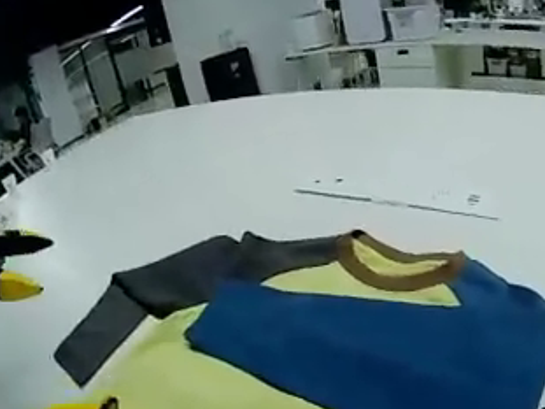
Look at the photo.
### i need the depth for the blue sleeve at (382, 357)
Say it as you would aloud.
twenty-six centimetres

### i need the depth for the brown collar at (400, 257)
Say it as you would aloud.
thirty-six centimetres

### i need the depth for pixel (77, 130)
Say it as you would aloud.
five hundred ninety-two centimetres

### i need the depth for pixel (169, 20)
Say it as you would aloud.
two hundred ninety-six centimetres

